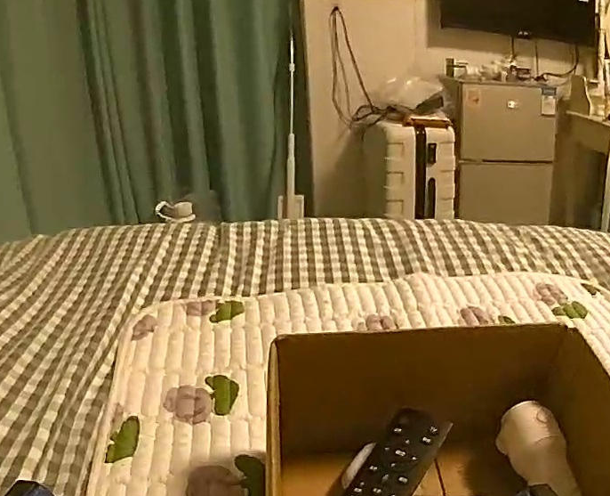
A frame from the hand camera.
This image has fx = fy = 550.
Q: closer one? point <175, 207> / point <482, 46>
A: point <175, 207>
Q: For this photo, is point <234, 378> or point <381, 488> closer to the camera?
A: point <381, 488>
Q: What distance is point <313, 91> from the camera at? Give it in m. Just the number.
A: 2.31
